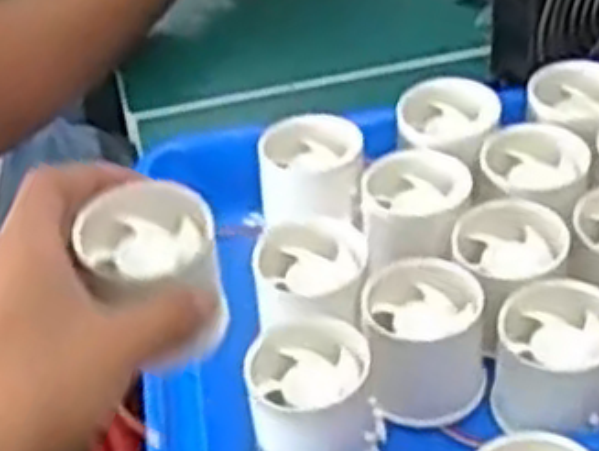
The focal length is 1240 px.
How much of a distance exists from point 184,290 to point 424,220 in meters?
0.168

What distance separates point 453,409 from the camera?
536 mm

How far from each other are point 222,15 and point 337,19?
79 millimetres

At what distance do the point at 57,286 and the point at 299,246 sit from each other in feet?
0.622

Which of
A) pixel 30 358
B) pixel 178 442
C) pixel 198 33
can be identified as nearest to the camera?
pixel 30 358

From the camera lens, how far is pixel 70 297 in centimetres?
39.5

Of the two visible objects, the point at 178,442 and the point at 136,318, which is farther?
the point at 178,442

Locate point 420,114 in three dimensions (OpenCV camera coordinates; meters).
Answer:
(0.062, -0.057, 0.640)

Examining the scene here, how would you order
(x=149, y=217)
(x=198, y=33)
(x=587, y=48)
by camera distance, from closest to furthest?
(x=149, y=217) → (x=587, y=48) → (x=198, y=33)

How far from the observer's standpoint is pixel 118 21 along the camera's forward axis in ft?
2.503

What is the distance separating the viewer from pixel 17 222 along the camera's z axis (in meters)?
0.426

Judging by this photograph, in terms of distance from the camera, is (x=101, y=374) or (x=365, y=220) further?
(x=365, y=220)

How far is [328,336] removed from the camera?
51.6 cm

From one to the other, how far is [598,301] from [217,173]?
225mm

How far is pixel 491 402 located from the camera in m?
0.536

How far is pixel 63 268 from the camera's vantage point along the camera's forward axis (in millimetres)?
407

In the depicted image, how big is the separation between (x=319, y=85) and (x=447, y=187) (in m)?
0.176

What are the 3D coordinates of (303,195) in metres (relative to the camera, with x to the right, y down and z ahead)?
(0.002, -0.015, 0.603)

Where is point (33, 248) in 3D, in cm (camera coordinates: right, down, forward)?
(-8.9, 0.8, 41.2)

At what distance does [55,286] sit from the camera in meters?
0.396

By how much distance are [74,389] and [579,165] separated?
12.12 inches

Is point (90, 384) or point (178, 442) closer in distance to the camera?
point (90, 384)

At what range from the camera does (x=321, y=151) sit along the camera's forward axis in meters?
0.627
